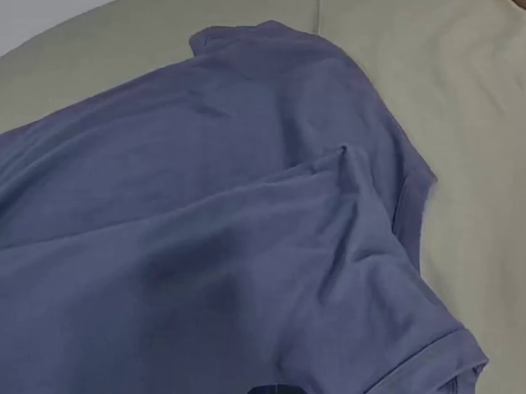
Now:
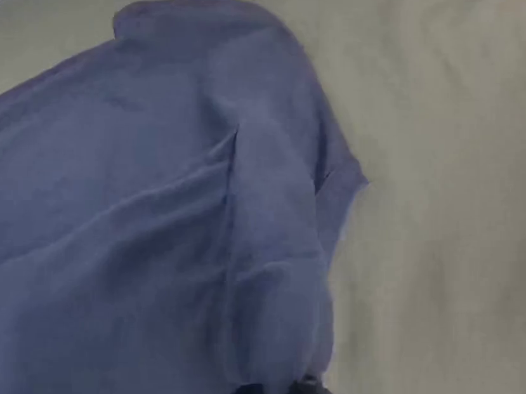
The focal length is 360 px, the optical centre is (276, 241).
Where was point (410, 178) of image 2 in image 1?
[469, 189]
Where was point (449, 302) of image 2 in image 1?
[511, 290]
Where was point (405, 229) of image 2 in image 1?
[469, 231]
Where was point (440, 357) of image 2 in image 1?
[508, 336]
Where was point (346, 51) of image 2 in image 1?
[400, 81]
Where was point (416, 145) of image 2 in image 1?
[470, 161]
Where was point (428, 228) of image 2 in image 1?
[488, 229]
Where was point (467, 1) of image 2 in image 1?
[500, 36]
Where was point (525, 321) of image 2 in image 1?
out of view
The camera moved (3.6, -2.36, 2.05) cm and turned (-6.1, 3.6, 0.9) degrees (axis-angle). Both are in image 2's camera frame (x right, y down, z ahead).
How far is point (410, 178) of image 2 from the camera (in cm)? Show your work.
Match in image 1: (469, 189)
Lens distortion: too large to triangulate
Depth ≈ 20.2 cm
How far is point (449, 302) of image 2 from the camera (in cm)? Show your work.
Match in image 1: (511, 290)
Lens distortion: too large to triangulate
Depth ≈ 16.5 cm
